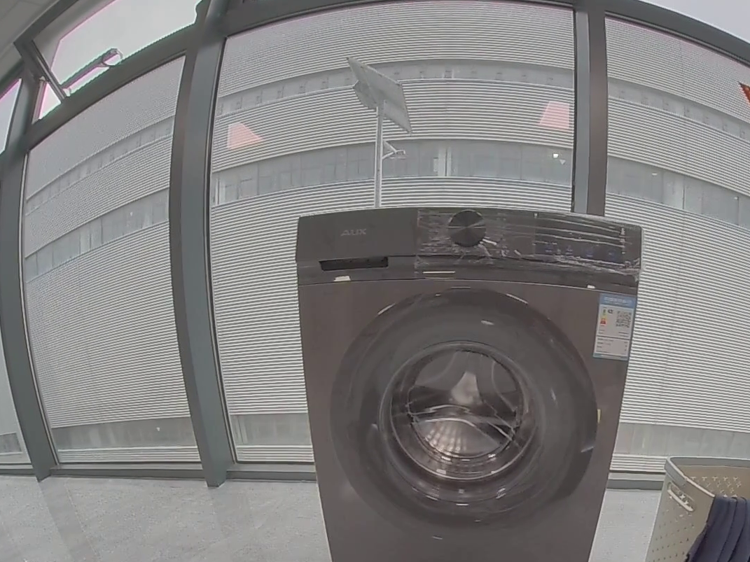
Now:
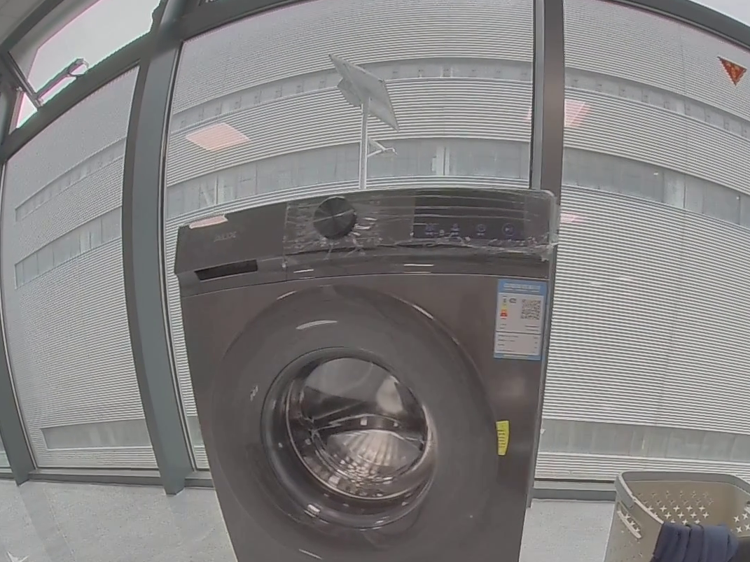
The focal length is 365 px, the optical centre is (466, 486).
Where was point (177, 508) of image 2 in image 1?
[219, 501]
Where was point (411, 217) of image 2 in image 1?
[533, 235]
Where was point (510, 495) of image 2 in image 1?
[597, 474]
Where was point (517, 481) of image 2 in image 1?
[602, 462]
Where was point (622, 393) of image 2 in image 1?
[650, 391]
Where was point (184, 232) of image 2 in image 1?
[306, 223]
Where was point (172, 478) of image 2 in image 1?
[215, 470]
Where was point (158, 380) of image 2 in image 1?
[204, 372]
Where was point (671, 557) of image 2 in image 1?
[721, 524]
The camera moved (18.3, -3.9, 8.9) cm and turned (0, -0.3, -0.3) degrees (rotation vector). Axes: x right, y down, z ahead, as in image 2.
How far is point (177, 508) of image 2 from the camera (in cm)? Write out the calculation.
In image 1: (219, 501)
Lens distortion: too large to triangulate
Estimated depth ≈ 122.1 cm
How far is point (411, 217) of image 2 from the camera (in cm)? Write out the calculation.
In image 1: (533, 235)
Lens distortion: too large to triangulate
Estimated depth ≈ 40.9 cm
